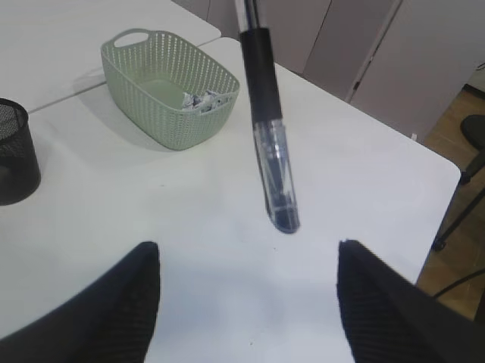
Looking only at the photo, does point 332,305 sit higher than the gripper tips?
no
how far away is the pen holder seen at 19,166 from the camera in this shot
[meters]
roughly 0.445 m
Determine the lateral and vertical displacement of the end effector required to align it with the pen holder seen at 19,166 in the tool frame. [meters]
0.269 m left, then 0.084 m down
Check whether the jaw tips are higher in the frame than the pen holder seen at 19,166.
no
